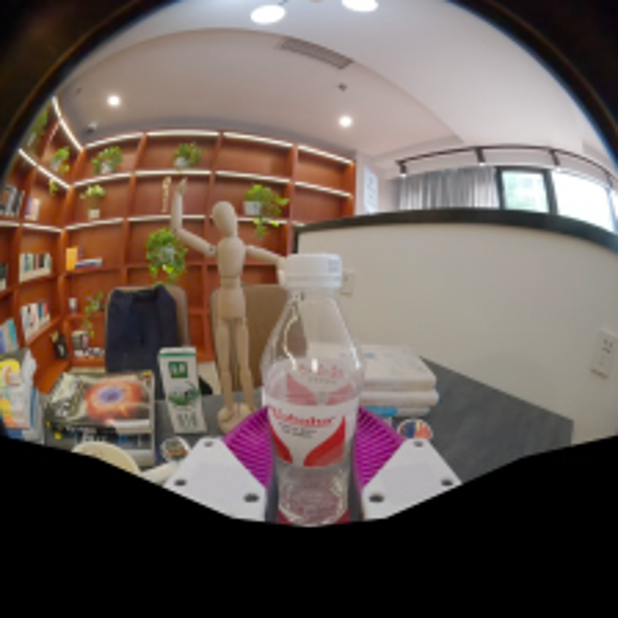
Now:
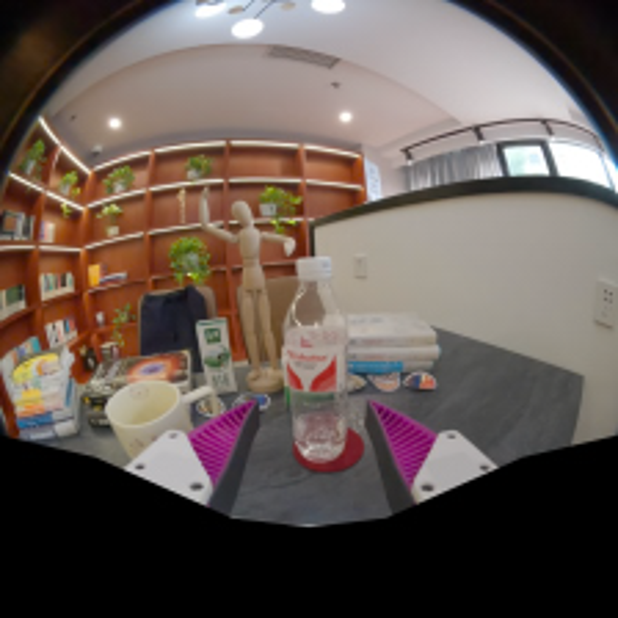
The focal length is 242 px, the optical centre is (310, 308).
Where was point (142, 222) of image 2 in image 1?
[123, 207]
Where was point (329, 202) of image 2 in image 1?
[316, 207]
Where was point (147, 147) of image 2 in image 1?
[140, 129]
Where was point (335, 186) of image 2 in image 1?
[323, 191]
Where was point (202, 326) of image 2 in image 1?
[167, 358]
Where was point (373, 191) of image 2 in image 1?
[369, 203]
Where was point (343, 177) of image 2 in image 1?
[332, 183]
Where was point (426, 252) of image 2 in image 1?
[423, 277]
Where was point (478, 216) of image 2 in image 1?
[488, 248]
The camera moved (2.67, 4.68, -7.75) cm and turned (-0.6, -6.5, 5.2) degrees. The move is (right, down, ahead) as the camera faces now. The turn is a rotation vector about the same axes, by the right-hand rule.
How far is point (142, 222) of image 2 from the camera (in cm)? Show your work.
In image 1: (123, 207)
Lens distortion: too large to triangulate
Estimated depth ~ 184.9 cm
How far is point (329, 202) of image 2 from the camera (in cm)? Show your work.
In image 1: (316, 207)
Lens distortion: too large to triangulate
Estimated depth ~ 255.6 cm
